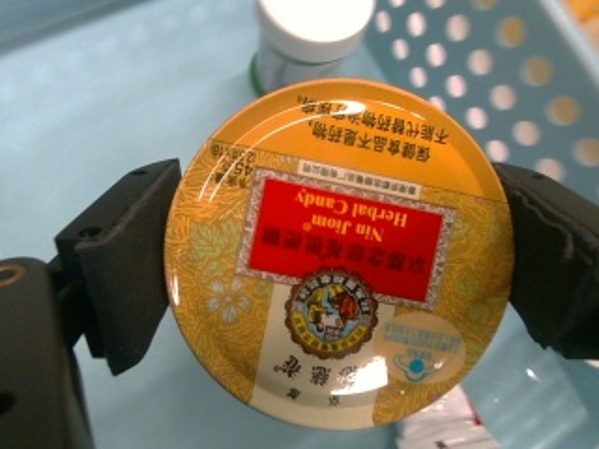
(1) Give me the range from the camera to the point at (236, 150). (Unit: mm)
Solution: Relative to the camera, the point at (236, 150) sits at a depth of 74 millimeters.
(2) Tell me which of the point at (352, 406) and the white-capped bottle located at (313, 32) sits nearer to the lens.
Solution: Of the point at (352, 406) and the white-capped bottle located at (313, 32), the one in front from the camera's view is the point at (352, 406).
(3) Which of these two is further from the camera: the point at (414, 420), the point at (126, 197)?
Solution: As for the point at (414, 420) and the point at (126, 197), the farther away is the point at (414, 420).
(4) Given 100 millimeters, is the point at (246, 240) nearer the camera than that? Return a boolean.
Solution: True
